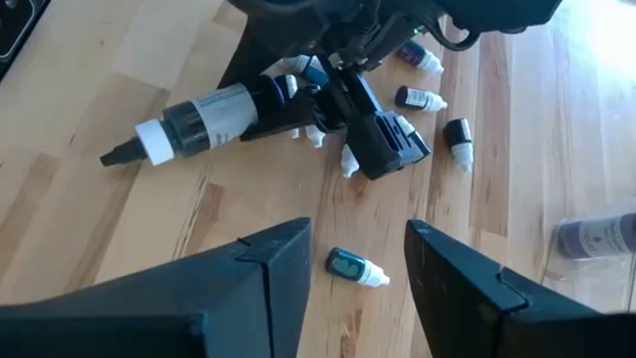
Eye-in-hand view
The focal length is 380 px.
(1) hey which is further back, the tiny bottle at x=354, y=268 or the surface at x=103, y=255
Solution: The tiny bottle at x=354, y=268
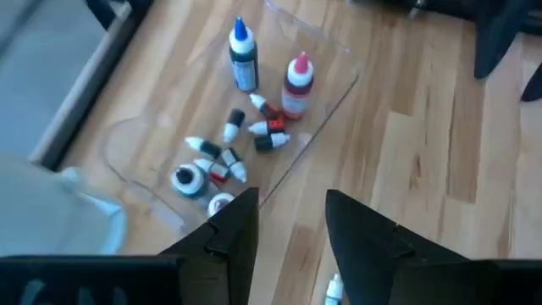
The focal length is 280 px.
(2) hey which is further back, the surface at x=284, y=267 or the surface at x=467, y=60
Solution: The surface at x=467, y=60
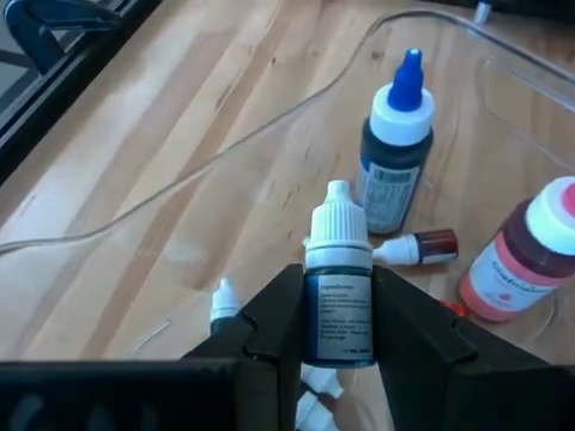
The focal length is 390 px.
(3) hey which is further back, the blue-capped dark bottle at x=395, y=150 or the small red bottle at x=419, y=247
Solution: The small red bottle
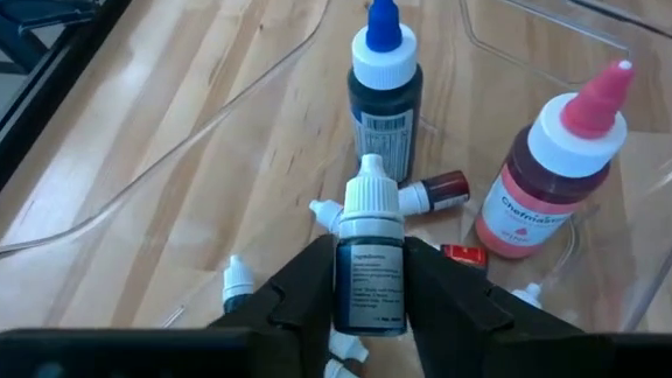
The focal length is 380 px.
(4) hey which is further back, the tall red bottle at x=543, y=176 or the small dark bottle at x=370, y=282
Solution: The tall red bottle
